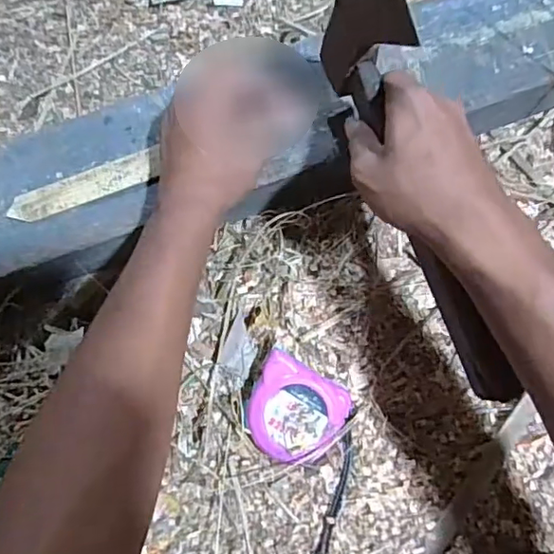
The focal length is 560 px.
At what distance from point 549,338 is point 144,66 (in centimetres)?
44.3

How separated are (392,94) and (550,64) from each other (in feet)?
0.663

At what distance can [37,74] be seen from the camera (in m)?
0.538

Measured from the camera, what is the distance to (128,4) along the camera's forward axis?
21.58 inches

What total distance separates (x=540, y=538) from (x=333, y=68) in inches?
15.98

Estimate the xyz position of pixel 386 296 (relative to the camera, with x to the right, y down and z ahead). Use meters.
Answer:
(0.095, 0.017, 0.490)

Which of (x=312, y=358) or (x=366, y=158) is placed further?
(x=312, y=358)

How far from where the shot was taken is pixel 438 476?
1.550 feet

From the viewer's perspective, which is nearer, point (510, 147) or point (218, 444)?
point (218, 444)

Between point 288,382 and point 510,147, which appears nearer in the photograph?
point 288,382

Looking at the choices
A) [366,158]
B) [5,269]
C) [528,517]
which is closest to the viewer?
[366,158]

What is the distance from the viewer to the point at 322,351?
0.482 m

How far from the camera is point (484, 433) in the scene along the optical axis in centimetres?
48.0

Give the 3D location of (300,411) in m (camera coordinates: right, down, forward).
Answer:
(0.018, 0.105, 0.446)

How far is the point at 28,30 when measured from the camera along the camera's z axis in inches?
21.24

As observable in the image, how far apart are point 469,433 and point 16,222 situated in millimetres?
408

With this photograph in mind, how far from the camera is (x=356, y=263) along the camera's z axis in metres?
0.494

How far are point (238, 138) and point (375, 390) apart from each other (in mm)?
241

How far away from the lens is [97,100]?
1.760 feet

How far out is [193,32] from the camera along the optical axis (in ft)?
1.783

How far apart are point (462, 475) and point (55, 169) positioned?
0.418 metres

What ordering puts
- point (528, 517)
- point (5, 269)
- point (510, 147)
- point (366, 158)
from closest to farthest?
1. point (366, 158)
2. point (5, 269)
3. point (528, 517)
4. point (510, 147)

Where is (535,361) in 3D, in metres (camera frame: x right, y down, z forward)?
(0.131, 0.043, 0.288)
